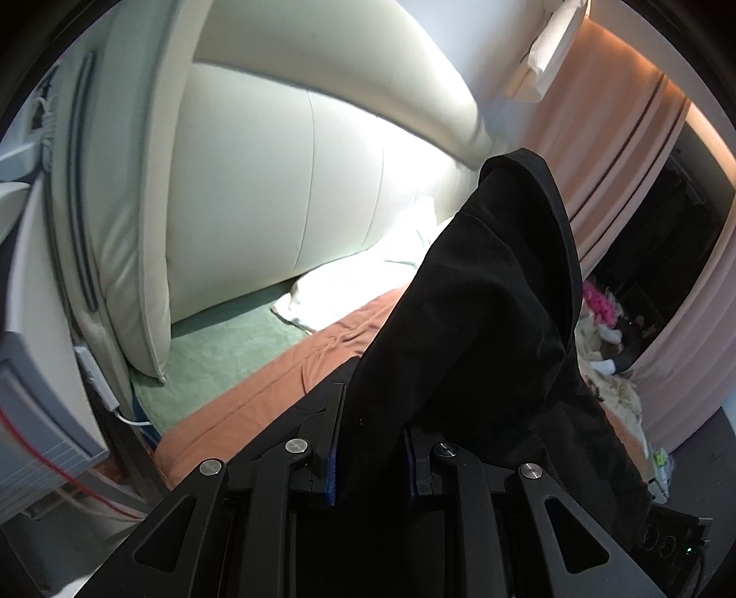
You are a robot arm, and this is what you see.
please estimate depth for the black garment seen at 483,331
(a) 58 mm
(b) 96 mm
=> (b) 96 mm
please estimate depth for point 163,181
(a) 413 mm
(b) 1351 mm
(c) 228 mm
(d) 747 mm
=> (c) 228 mm
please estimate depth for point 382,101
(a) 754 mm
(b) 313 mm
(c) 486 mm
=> (c) 486 mm
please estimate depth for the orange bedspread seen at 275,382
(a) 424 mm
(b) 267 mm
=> (a) 424 mm
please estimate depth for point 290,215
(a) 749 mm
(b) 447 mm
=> (b) 447 mm
